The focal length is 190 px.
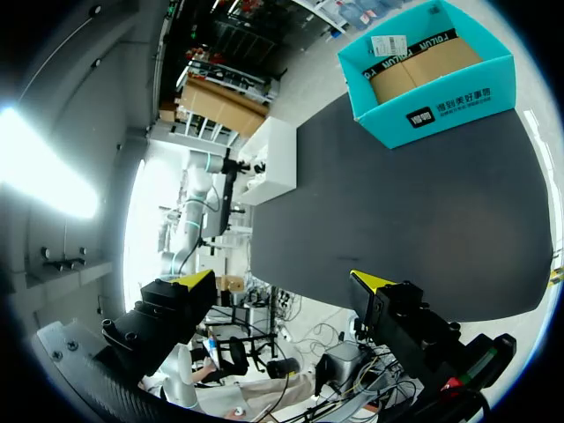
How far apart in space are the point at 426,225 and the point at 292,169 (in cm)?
54.3

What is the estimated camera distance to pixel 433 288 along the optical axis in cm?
26.3

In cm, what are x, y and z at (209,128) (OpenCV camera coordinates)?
(-213.6, -229.6, 474.4)

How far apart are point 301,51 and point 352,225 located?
3.720 metres

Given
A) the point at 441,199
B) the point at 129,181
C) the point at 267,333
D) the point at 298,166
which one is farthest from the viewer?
the point at 129,181

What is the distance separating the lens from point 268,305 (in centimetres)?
197.5

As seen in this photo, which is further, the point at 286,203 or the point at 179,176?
the point at 179,176

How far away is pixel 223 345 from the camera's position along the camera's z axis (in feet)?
7.182

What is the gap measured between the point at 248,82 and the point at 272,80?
0.480 metres

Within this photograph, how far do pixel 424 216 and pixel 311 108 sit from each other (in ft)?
7.298

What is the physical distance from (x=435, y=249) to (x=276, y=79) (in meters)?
3.986

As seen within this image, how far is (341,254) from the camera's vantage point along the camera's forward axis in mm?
498

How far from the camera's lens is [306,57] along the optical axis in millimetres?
2471

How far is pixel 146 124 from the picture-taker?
3810 mm

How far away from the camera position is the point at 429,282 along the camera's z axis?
0.900ft

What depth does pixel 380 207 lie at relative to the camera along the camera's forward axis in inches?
16.46

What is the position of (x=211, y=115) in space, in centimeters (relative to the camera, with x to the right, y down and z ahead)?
(-150.0, -192.5, 332.8)

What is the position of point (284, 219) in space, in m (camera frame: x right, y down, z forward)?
(0.003, 0.050, 0.779)

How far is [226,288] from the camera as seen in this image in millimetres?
2763

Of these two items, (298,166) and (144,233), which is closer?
(298,166)

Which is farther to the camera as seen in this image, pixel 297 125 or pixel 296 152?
pixel 297 125

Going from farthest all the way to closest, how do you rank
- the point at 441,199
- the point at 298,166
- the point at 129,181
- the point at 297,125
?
the point at 129,181, the point at 297,125, the point at 298,166, the point at 441,199

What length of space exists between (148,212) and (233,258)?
2.508 m
